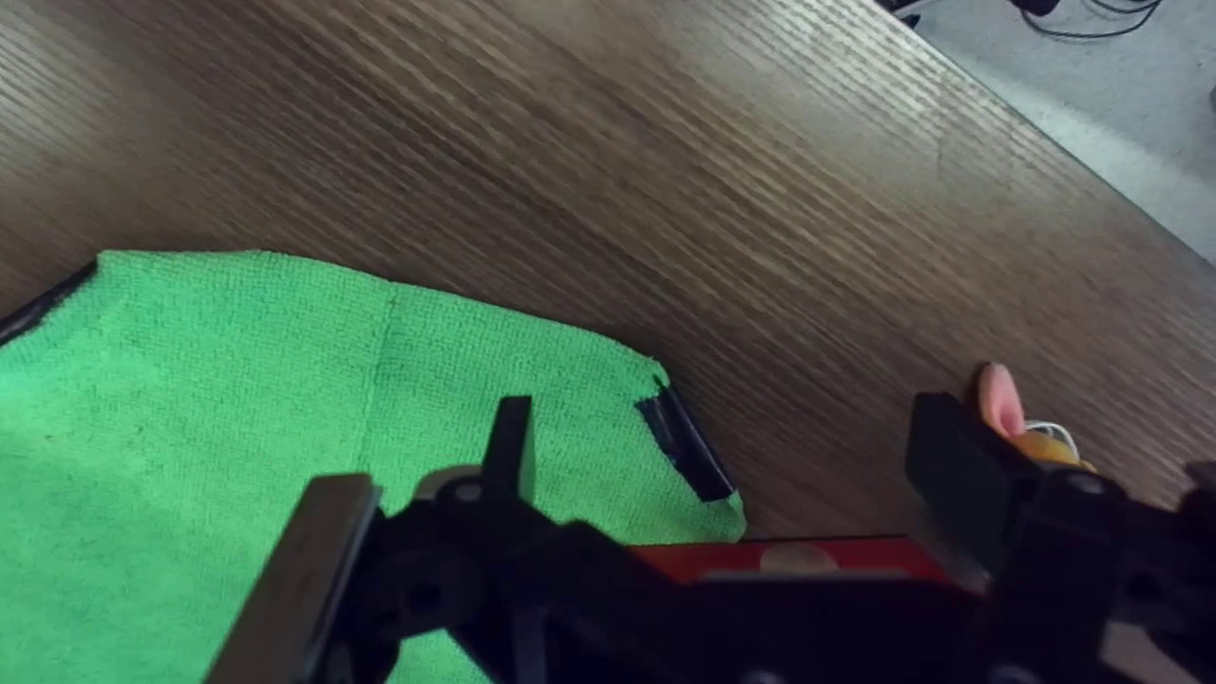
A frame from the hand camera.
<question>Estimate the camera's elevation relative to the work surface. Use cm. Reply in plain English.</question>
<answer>The camera is at 24 cm.</answer>
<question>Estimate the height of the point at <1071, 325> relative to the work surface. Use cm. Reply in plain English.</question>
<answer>It's 0 cm up.</answer>
